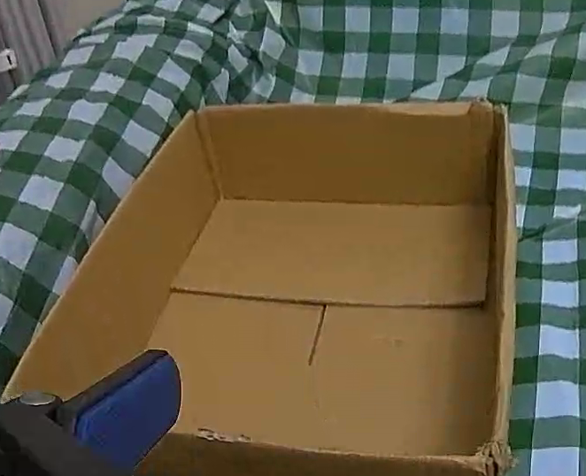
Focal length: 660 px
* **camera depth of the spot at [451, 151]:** 55.1 centimeters
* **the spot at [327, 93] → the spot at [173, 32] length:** 20.7 centimeters
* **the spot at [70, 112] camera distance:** 57.8 centimeters
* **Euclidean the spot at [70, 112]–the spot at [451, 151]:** 34.4 centimeters
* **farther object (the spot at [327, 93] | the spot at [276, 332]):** the spot at [327, 93]
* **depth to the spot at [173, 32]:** 72.0 centimeters
